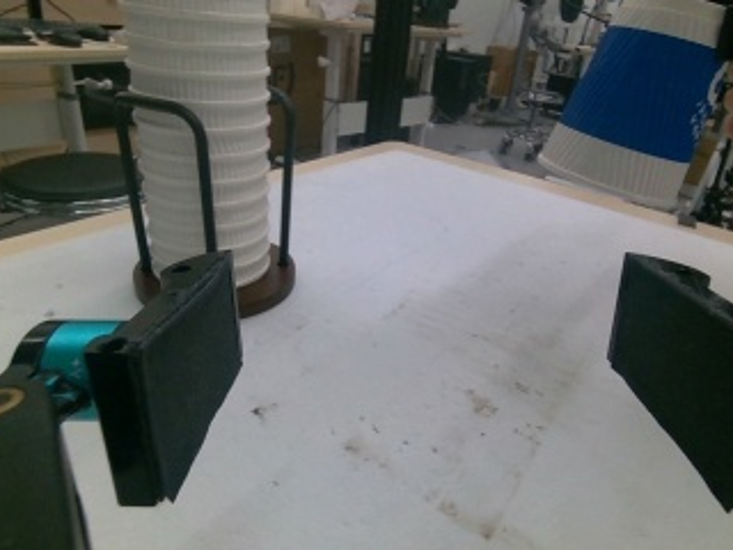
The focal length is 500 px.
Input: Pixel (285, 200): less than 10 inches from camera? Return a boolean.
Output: false
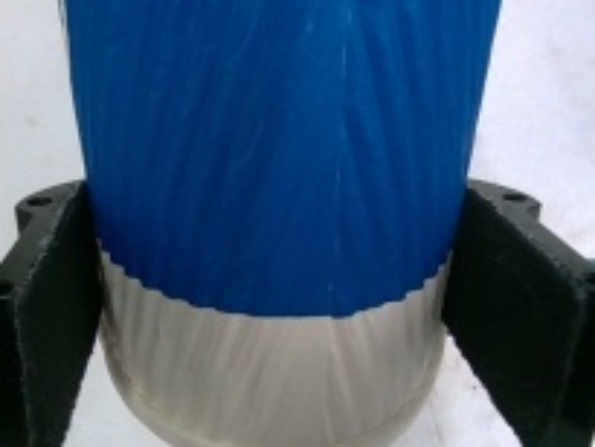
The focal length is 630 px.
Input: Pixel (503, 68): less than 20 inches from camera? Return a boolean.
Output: true
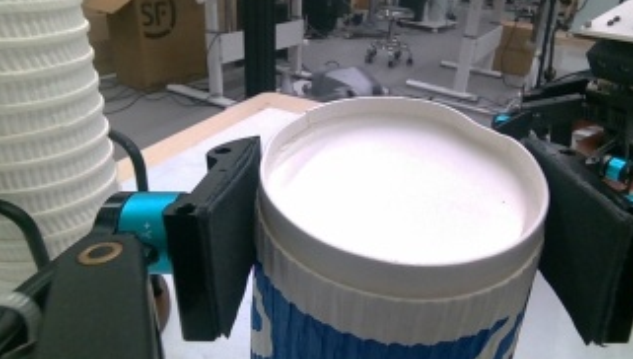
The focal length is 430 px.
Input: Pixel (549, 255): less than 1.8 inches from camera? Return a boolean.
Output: false
